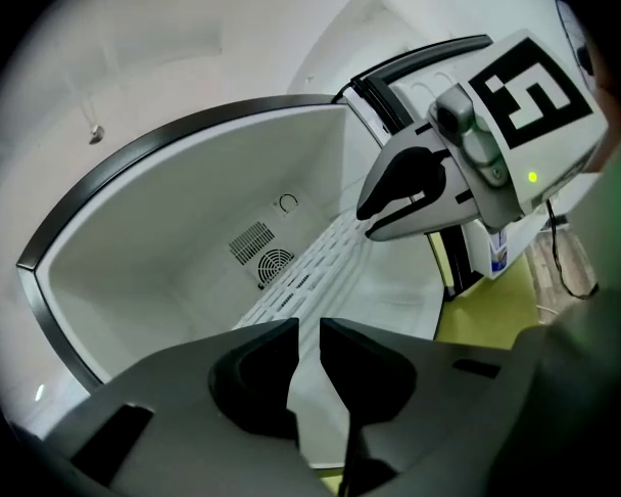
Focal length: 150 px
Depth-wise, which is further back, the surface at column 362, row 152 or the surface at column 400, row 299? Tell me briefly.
I think the surface at column 400, row 299.
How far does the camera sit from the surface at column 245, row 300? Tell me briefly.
It's roughly 26.5cm from the lens.
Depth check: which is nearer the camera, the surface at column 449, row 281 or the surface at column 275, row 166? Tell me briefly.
The closer one is the surface at column 275, row 166.
